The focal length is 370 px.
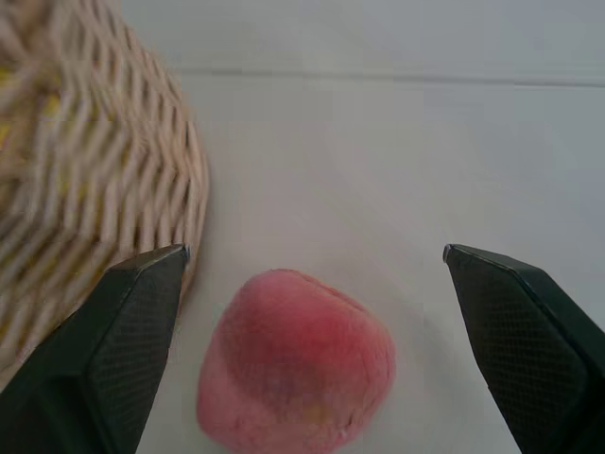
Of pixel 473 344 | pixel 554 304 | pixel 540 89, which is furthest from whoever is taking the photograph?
pixel 540 89

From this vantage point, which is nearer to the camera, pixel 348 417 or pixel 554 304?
pixel 554 304

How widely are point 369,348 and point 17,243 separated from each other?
0.097 m

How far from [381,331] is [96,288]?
0.076 m

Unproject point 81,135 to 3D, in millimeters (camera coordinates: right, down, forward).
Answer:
(-60, -25, 104)

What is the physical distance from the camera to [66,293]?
4.22 inches

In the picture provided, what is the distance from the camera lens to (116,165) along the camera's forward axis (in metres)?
0.114

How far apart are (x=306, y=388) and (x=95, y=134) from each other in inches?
3.67

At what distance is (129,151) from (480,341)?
0.373 feet

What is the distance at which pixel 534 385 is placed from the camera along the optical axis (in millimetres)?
66

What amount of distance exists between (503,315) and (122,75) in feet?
0.439

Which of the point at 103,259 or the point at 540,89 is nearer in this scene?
the point at 103,259

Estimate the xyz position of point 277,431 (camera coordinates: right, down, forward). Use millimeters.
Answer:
(-5, 56, 100)

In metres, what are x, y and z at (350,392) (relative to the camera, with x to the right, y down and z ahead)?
(0.014, 0.044, 0.098)

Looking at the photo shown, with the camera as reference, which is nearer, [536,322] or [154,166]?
[536,322]

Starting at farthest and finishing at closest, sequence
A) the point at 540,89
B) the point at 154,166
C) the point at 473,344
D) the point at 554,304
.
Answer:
1. the point at 540,89
2. the point at 154,166
3. the point at 473,344
4. the point at 554,304

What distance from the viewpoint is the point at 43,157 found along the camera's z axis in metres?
0.094

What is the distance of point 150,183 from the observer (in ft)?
0.415

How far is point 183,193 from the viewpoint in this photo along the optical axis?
0.142 meters

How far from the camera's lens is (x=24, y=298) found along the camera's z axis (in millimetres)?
101

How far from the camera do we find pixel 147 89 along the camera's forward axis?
0.140 metres

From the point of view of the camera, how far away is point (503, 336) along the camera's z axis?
75 millimetres
